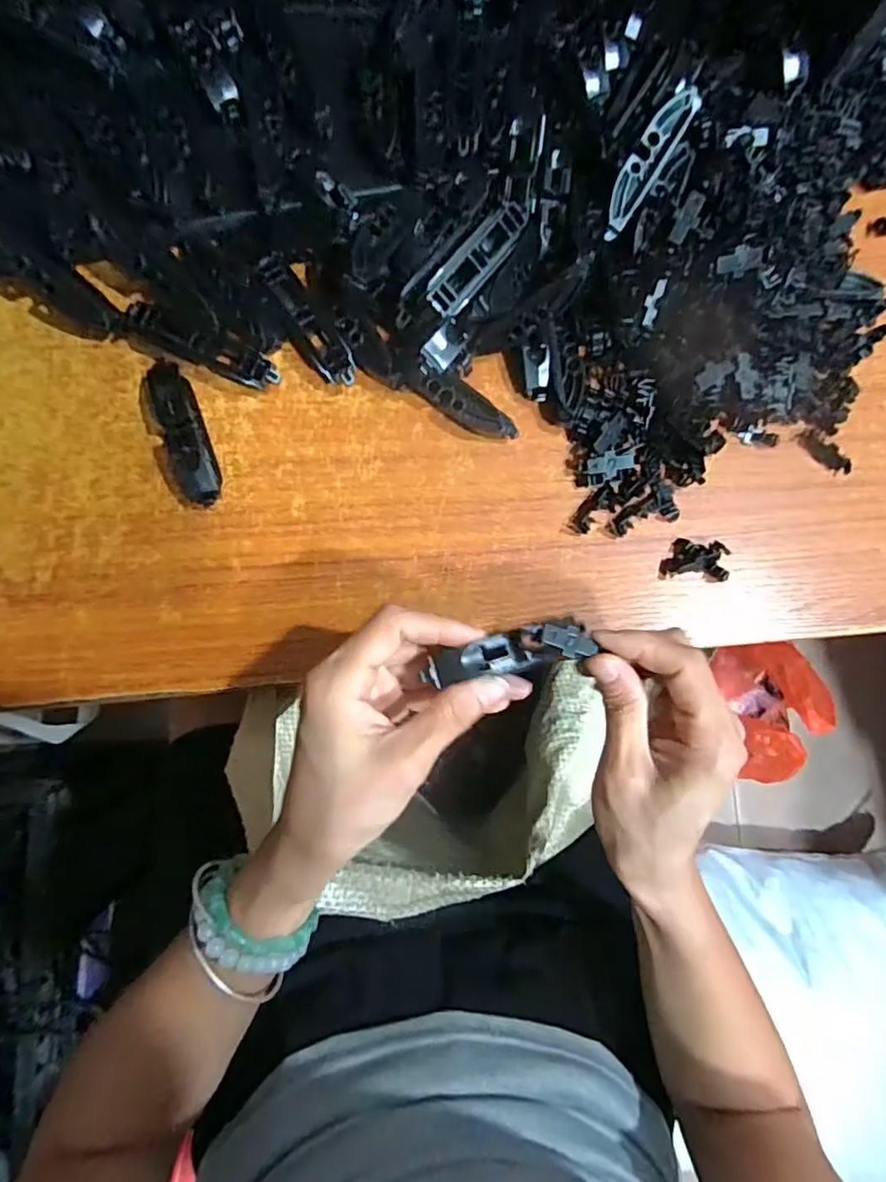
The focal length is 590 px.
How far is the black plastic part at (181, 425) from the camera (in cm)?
31.4
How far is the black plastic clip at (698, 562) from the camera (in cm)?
34.5
